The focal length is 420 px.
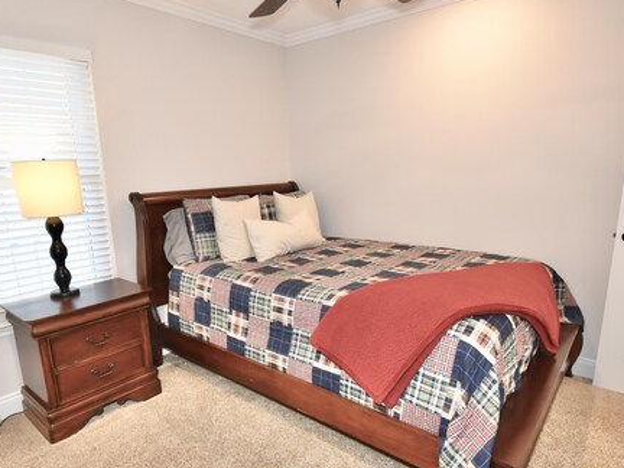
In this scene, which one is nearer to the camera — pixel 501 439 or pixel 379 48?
pixel 501 439

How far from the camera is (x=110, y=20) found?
2641mm

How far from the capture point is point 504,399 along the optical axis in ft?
5.55

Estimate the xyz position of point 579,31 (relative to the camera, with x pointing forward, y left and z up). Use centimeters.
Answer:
(266, -155, 118)

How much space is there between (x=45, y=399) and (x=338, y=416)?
4.94 ft

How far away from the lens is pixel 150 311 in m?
2.79

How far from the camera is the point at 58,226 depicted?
2.19 meters

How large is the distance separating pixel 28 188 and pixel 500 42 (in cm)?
295

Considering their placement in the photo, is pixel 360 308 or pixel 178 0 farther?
pixel 178 0

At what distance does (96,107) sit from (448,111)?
7.85ft

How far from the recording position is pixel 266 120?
3803mm

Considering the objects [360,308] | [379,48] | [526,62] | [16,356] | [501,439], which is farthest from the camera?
[379,48]

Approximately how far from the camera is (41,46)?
230 cm

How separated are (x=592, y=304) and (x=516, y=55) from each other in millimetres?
1650

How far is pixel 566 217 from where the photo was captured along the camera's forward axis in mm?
2789

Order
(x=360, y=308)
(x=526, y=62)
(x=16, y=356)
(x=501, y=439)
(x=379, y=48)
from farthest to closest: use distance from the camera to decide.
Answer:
1. (x=379, y=48)
2. (x=526, y=62)
3. (x=16, y=356)
4. (x=360, y=308)
5. (x=501, y=439)

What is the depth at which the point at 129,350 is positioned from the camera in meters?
2.32

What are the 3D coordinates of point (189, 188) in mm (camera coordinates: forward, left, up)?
(3164, 942, 342)

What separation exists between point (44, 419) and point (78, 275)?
35.1 inches

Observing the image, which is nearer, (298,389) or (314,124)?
(298,389)

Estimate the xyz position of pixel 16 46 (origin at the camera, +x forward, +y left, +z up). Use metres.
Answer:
(2.21, 1.60, 1.01)

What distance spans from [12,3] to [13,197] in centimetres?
103

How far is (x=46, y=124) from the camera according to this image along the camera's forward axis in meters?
2.36
